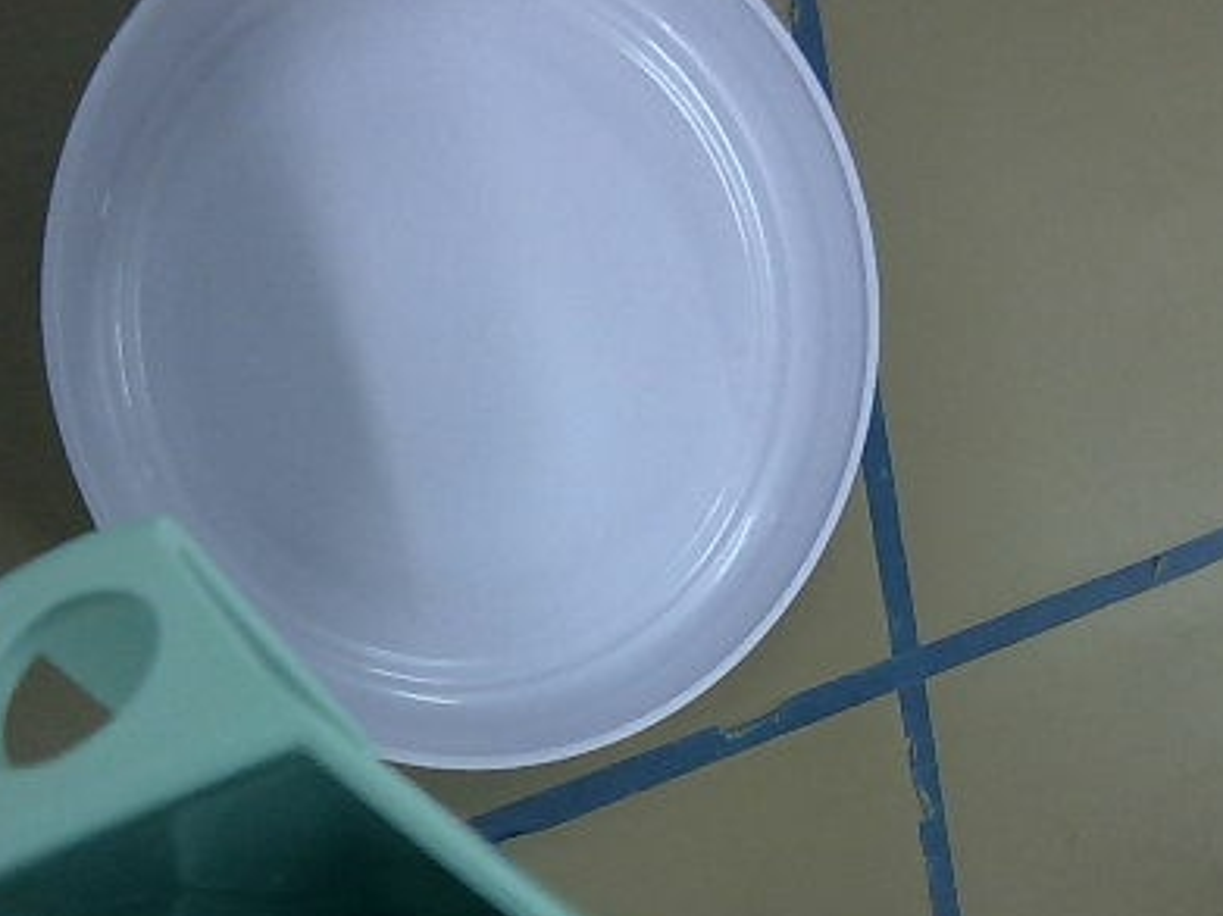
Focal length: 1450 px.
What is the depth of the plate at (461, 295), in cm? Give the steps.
Actual span: about 19.9 cm
Opposite edges: (133, 10), (812, 568)
Span in pixels = sqrt((812 - 133)^2 + (568 - 10)^2) = 879 px
Depth = focal length * actual span / span in pixels = 1450 * 19.9 / 879 = 32.8 cm
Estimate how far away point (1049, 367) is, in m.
0.428
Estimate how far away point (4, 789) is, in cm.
13.1
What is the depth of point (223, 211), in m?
0.306
